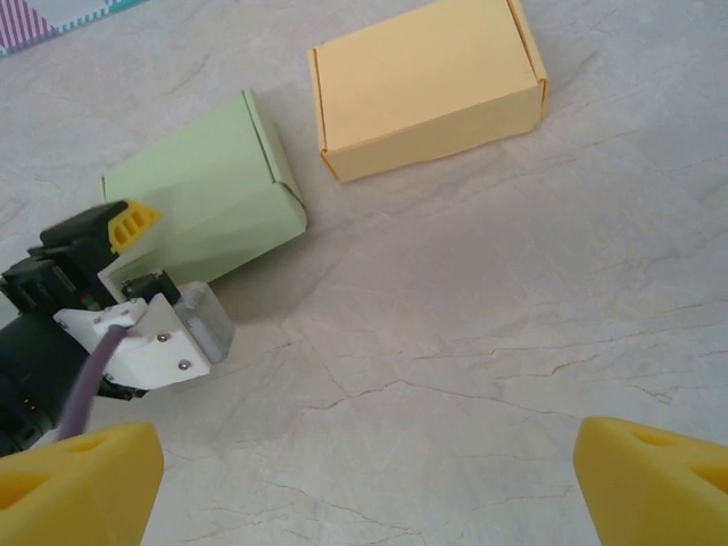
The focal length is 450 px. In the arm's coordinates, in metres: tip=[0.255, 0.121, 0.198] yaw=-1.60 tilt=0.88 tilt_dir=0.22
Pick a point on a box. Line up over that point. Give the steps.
Box: at (440, 80)
Where the gripper would land: (459, 448)
Offset right in the image ≈ 0.014 m, ignoring height (the point only appears left of the landing spot because of the viewpoint)
Offset up in the image ≈ 0.227 m
Image right, in the arm's axes = (cos(yaw), sin(yaw)) = (cos(-1.60), sin(-1.60)) = (-0.029, -1.000)
Image up, in the arm's axes = (-sin(yaw), cos(yaw)) = (1.000, -0.029)
Move = offset right × image right + offset up × image up = 0.014 × (-0.029, -1.000) + 0.227 × (1.000, -0.029) = (0.227, -0.021) m
Goal = tip + move = (0.255, 0.121) + (0.227, -0.021) = (0.482, 0.100) m
Distance to move = √(0.227² + (-0.021)²) = 0.228 m
Lined up before moving (within 0.02 m)? 0.228 ≥ 0.02, so no
